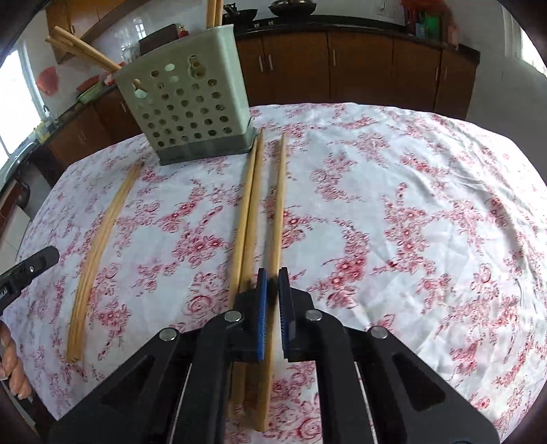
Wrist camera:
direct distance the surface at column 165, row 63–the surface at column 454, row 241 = 29.9 centimetres.
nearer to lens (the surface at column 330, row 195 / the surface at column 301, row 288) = The surface at column 301, row 288.
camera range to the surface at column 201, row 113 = 19.1 centimetres.
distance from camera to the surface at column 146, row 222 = 18.5 centimetres.
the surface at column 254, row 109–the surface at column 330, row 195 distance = 21.9 centimetres.
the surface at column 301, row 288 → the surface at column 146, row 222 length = 16.0 centimetres.
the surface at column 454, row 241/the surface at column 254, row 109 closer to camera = The surface at column 454, row 241.
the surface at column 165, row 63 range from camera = 13.6 centimetres.
